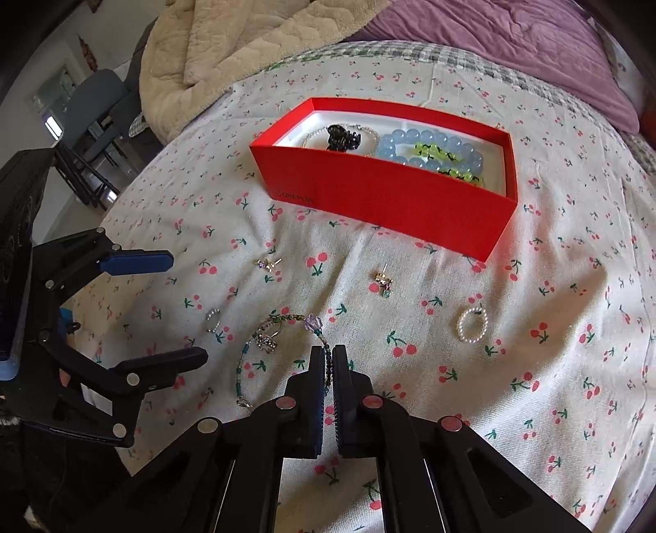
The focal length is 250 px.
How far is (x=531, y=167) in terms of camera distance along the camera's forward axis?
0.549 ft

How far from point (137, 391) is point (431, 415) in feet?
0.485

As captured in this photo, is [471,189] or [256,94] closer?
[471,189]

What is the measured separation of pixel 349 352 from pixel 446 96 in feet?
1.139

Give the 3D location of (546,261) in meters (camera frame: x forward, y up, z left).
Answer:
(0.130, 0.019, -0.154)

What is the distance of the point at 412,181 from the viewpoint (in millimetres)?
124

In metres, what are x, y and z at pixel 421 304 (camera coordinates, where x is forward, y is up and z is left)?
(0.144, -0.009, -0.055)

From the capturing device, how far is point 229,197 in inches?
8.17

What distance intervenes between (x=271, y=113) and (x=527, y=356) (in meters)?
0.378

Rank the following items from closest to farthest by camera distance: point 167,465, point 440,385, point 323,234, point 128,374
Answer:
point 167,465 < point 128,374 < point 440,385 < point 323,234

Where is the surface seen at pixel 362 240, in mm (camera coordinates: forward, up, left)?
(163, 31, -22)

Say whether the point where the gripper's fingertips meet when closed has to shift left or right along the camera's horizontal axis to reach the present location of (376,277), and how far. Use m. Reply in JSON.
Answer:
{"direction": "right", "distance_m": 0.028}

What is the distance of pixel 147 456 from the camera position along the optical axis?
12.1 centimetres

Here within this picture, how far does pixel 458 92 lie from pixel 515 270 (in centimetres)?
28.2

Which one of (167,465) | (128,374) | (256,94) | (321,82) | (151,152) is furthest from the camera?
(151,152)

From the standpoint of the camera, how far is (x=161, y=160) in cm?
34.0

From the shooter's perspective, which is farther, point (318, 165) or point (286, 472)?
point (318, 165)

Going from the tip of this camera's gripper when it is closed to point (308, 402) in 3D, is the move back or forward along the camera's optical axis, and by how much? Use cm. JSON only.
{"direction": "back", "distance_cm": 4.9}

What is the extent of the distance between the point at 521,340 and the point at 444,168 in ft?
0.372

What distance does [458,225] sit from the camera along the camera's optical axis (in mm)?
132

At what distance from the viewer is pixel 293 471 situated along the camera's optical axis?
108 mm

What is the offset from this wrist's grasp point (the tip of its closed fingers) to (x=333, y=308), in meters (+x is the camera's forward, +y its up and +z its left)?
(0.021, 0.025, -0.001)

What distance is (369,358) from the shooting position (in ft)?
0.444

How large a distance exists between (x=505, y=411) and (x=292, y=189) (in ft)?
0.664

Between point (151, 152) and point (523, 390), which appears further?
point (151, 152)

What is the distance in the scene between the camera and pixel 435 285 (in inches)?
5.73

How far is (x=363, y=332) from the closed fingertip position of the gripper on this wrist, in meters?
0.025
